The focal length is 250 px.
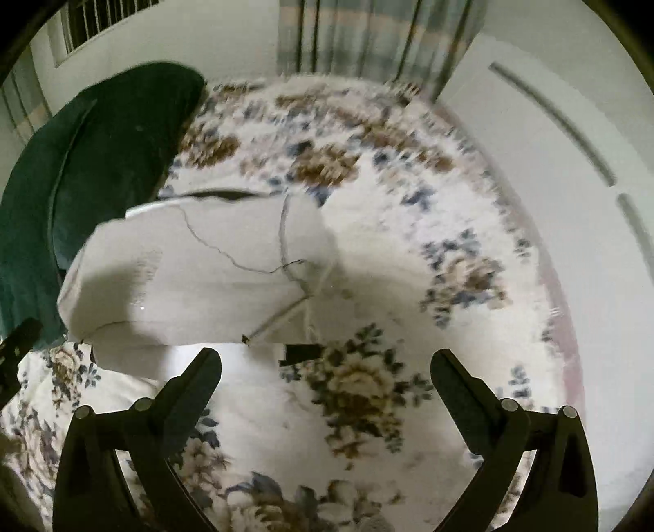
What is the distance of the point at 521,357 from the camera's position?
0.36 m

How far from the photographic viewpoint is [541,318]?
0.40m

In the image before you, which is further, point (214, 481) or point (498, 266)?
point (498, 266)

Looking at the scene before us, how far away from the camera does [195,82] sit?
1.887 ft

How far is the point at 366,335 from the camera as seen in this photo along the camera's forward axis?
0.40 m

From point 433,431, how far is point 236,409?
0.34 meters

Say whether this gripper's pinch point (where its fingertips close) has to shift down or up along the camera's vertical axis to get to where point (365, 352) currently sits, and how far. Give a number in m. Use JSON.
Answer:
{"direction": "down", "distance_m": 0.087}

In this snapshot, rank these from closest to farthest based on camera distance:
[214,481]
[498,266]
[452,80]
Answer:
1. [214,481]
2. [498,266]
3. [452,80]

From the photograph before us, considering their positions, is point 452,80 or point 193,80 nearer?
point 193,80

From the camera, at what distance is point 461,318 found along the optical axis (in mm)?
381

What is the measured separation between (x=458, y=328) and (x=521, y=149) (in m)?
0.71

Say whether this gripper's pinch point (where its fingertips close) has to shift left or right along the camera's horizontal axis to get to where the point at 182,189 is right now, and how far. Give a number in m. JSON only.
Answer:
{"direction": "left", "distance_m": 0.295}

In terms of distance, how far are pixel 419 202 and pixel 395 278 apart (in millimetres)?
190

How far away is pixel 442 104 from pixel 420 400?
124.1 cm

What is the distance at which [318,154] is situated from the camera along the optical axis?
0.51 metres

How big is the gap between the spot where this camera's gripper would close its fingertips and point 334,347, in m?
0.29

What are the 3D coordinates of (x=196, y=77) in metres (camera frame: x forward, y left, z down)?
(0.582, 0.448, -0.689)

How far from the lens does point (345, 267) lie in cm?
40.2

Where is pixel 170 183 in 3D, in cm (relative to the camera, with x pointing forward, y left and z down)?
(43.9, 33.4, -19.9)

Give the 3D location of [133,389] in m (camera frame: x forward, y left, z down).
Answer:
(0.322, 0.348, 0.202)

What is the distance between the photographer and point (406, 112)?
0.68 m

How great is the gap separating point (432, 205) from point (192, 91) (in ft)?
2.61

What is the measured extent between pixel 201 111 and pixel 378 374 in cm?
82.5

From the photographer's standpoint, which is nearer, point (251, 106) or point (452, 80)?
point (251, 106)

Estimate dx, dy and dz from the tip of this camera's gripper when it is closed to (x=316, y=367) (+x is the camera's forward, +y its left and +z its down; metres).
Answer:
(0.271, 0.017, 0.112)

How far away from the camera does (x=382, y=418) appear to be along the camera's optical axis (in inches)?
14.64

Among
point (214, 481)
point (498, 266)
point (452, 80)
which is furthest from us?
point (452, 80)
